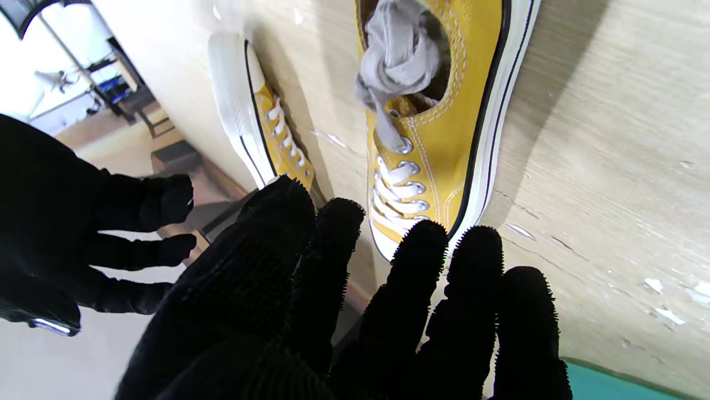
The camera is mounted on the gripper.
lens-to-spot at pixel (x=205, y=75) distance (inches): 18.2
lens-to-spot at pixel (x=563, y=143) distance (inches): 5.9
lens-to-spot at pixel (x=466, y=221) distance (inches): 7.0
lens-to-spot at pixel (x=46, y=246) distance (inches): 7.3
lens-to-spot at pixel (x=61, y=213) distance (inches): 7.4
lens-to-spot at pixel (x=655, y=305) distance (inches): 6.6
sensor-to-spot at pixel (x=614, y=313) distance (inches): 7.6
